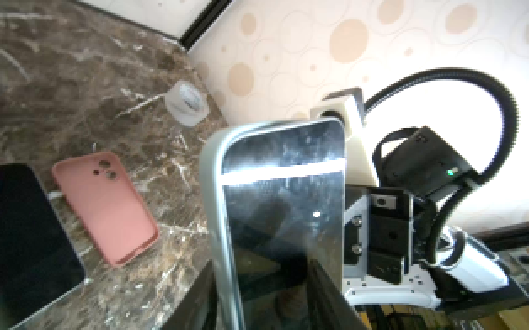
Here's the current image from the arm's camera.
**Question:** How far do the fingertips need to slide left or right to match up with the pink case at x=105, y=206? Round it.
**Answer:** 9 inches left

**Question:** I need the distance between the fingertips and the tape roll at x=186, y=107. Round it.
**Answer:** 16 inches

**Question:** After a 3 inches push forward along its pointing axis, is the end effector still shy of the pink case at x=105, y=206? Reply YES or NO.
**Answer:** YES

